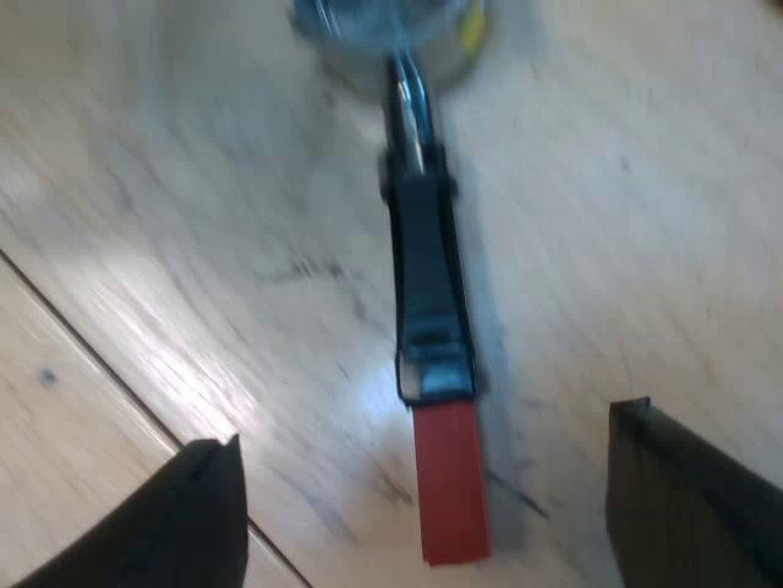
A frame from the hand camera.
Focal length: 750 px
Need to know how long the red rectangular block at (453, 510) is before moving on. About 4.7 cm.
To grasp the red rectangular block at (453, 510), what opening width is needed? About 2.0 cm.
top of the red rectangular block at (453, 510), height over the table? About 2.8 cm.
